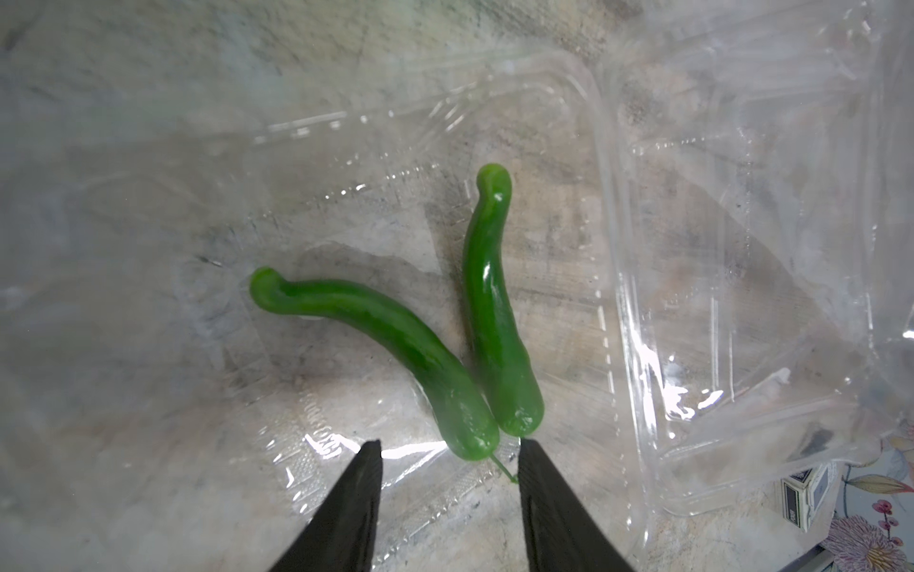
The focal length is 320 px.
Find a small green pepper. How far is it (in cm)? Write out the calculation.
Pixel: (344, 301)
Edge pixels: (299, 281), (498, 431)
Span in pixels = √((498 − 299)² + (431 − 281)²) = 249 px
Real span ≈ 8.4 cm
Depth = focal length × real span ÷ span in pixels = 320 × 8.4 ÷ 249 = 10.8 cm
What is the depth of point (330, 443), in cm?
11.9
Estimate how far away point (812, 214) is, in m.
0.298
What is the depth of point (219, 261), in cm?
9.7
